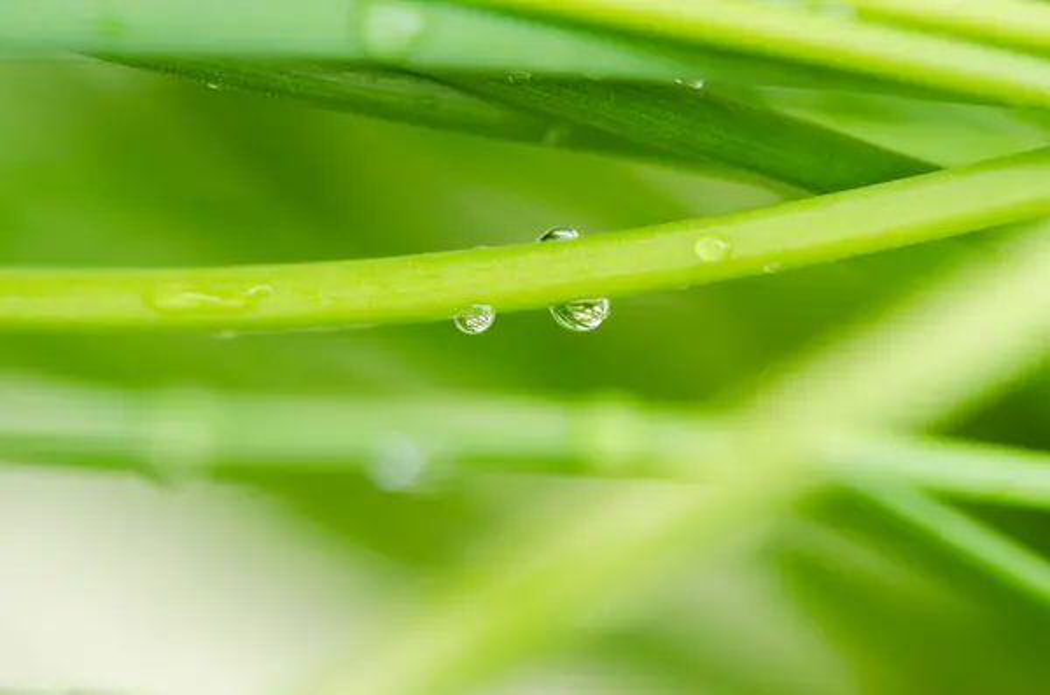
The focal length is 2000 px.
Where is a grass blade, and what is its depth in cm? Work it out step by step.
Location: (711, 130)
Edge pixels: (452, 81), (935, 168)
Size in the image = sqrt((935 - 452)^2 + (168 - 81)^2) = 491 px
True size: about 2.5 cm
Depth = focal length * true size / size in the image = 2000 * 2.5 / 491 = 10.2 cm
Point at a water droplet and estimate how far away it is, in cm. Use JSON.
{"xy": [207, 300], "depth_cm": 9.3}
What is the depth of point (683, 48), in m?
0.10
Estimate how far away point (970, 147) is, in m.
0.11
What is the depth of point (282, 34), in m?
0.09
